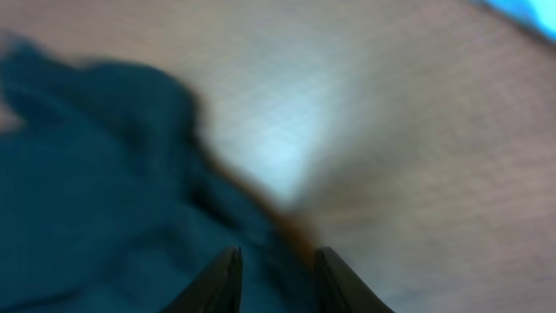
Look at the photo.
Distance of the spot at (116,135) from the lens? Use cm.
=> The camera is 21.6 cm from the spot at (116,135).
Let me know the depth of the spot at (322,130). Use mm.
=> Roughly 201 mm.
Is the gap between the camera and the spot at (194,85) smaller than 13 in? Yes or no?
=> yes
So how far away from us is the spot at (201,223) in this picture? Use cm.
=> Estimated at 20.8 cm.
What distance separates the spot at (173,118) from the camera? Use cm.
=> That's 21.3 cm.
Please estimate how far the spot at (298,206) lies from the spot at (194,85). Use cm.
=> It's about 11.4 cm.
